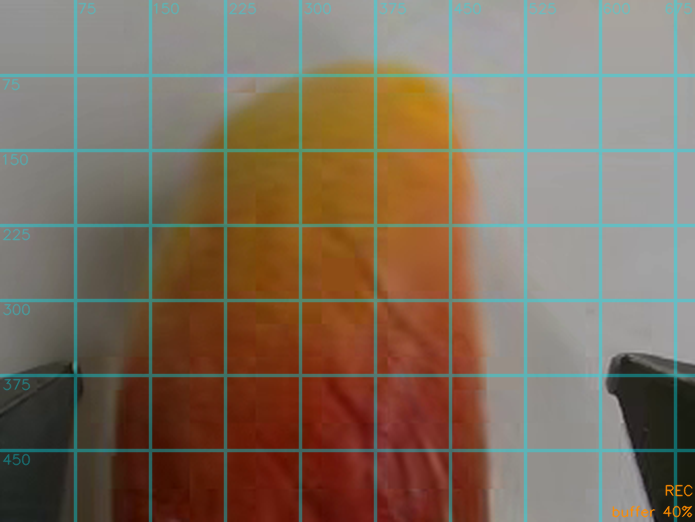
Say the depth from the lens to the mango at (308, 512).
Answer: 7.0 centimetres
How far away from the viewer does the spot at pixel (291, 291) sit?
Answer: 8.3 centimetres
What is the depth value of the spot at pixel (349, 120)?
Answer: 9.7 centimetres
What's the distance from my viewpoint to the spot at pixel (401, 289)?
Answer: 8.7 centimetres
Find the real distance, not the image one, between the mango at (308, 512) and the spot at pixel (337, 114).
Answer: 4.8 centimetres
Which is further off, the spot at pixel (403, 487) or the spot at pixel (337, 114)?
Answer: the spot at pixel (337, 114)
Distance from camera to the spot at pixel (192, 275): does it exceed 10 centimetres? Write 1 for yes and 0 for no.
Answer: 0
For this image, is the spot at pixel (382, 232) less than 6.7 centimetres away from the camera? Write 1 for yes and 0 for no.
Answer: 0
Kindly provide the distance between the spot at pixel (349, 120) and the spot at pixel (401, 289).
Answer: 2.3 centimetres
